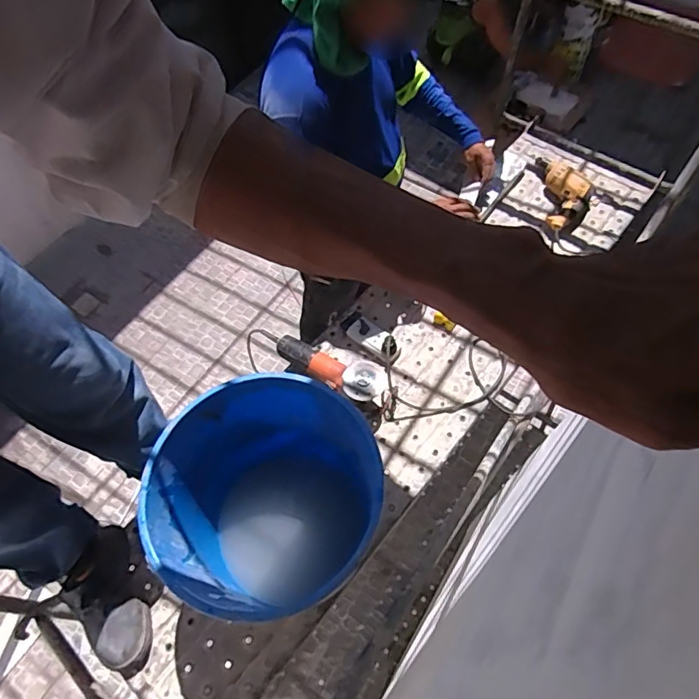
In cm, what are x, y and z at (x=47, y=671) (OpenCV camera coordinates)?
(-102.7, 109.6, 172.2)

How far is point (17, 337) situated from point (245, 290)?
1.950m

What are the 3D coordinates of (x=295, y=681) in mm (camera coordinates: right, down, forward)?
(-178, 1090, 1659)

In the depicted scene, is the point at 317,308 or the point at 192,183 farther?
the point at 317,308

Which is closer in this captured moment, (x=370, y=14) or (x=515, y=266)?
(x=515, y=266)

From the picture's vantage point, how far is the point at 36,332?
594mm

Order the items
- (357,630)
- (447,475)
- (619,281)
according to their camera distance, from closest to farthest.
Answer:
(619,281) < (357,630) < (447,475)

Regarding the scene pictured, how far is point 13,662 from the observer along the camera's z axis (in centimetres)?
174.2

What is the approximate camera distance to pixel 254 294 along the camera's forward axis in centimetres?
248.0

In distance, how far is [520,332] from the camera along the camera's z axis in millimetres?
213

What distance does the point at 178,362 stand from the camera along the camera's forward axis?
2254 millimetres

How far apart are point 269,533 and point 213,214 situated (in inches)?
31.23

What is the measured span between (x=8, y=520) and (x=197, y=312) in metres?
1.751

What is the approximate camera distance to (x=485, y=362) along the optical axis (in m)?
1.202

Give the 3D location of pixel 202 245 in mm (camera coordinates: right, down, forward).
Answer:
(-772, -543, 2649)

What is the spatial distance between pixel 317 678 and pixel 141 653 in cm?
93.8

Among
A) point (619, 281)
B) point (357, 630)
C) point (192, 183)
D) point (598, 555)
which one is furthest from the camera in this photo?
point (357, 630)

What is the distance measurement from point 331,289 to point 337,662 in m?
1.225

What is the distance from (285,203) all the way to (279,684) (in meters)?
1.839

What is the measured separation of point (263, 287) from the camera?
8.368 ft

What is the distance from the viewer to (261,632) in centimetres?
93.0

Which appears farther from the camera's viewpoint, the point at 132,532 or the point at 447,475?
the point at 447,475

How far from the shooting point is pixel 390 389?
44.17 inches
